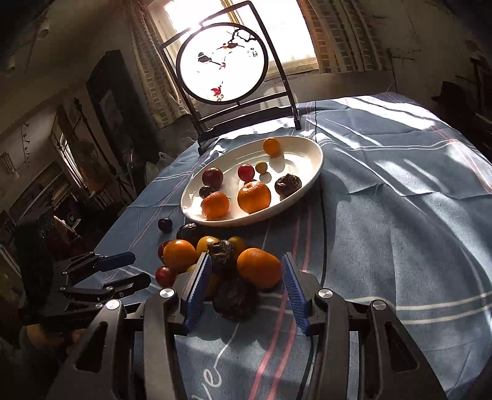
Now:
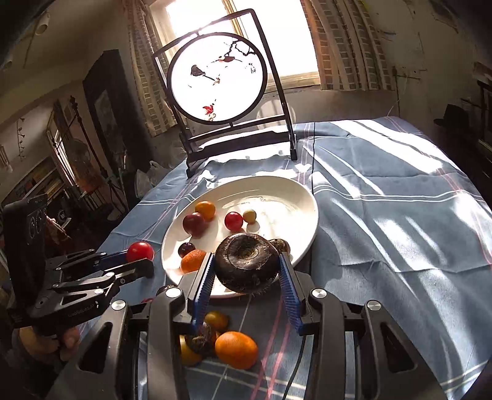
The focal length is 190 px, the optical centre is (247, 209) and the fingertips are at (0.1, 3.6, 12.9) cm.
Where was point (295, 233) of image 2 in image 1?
[303, 173]
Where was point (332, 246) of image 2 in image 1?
[339, 181]
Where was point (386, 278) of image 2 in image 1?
[392, 196]
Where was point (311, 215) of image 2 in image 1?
[317, 158]
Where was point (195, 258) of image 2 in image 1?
[215, 197]
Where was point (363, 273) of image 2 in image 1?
[370, 196]
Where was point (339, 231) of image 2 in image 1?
[344, 170]
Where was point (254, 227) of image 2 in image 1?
[265, 177]
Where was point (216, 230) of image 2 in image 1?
[232, 182]
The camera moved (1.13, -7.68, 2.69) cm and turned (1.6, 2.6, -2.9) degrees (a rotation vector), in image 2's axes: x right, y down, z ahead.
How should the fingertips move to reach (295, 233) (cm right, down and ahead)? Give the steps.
In image 1: (303, 173)
Lens distortion: small
Corrected for the turn = (303, 173) rotated by (-1.6, -2.6, 2.9) degrees = (295, 181)
Parallax in y = 181 - 233 = -52 px
Pixels from centre = 181 - 209 = -28 px
Depth = (focal length × move down - pixels from centre × move ahead) / parallax = (190 × (-7.68) - (-28) × 2.69) / (-52) = (-1459.2 - (-75.32)) / (-52) = -1383.88 / (-52) = 26.6 cm
Right of the camera = (x - centre x) × depth / focal length = (295 - 247) × 26.6 / 190 = 6.7 cm
Down from the camera = (y - centre y) × depth / focal length = (233 - 209) × 26.6 / 190 = 3.4 cm
From the fingertips = (right, down, depth) - fingertips = (6.7, 3.4, 26.6) - (0.1, 3.6, 12.9) = (6.6, -0.2, 13.7) cm
Would the fingertips close on that exact spot? no
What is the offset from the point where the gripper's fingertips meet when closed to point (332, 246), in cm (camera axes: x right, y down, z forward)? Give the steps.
In image 1: (339, 181)
Lens distortion: too large to triangulate
Estimated depth ≈ 23.2 cm
Right of the camera ≈ 11.3 cm
Down from the camera ≈ 4.9 cm
From the fingertips = (right, down, depth) - fingertips = (11.3, 4.9, 23.2) - (0.1, 3.6, 12.9) = (11.2, 1.3, 10.3) cm
Would the fingertips close on that exact spot? no
